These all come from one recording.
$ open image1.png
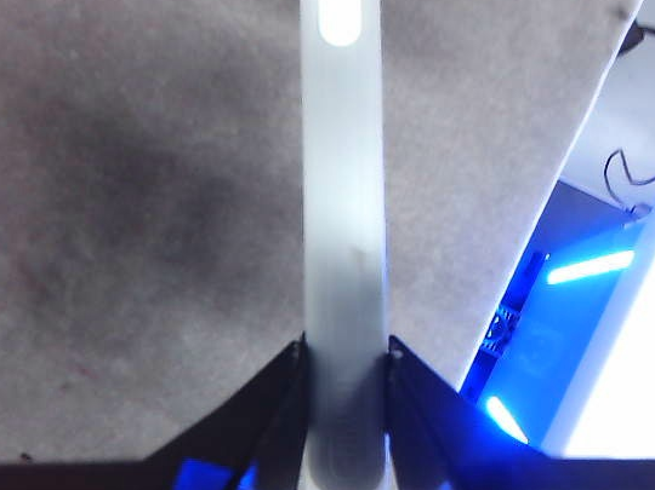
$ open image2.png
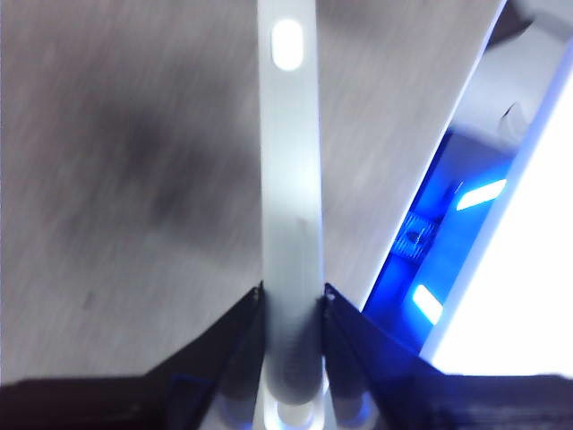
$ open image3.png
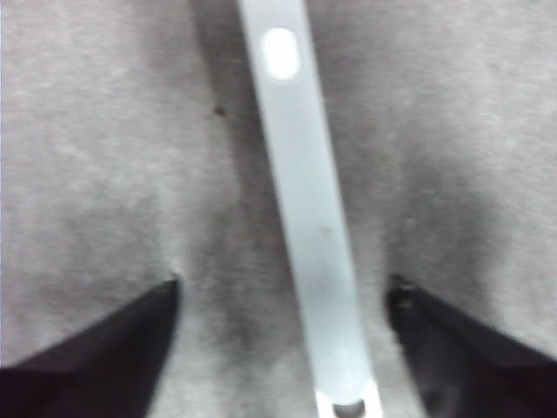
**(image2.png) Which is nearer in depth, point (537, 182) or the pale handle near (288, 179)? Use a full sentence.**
Depth-wise, of point (537, 182) and the pale handle near (288, 179), the nearer is the pale handle near (288, 179).

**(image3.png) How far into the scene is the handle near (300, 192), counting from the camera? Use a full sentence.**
The depth at the handle near (300, 192) is 4.4 inches.

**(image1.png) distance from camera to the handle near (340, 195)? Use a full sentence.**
Looking through the camera, the handle near (340, 195) is about 4.5 inches away.

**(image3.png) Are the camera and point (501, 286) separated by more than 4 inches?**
Yes

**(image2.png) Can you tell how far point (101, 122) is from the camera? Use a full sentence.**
By my estimate, point (101, 122) is 9.8 inches from the camera.

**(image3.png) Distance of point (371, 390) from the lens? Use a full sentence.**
The z-distance from the camera to point (371, 390) is 4.5 inches.

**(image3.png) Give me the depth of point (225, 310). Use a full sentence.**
Relative to the camera, point (225, 310) sits at a depth of 5.2 inches.

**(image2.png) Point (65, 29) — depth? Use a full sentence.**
The distance between the lens and point (65, 29) is 9.9 inches.

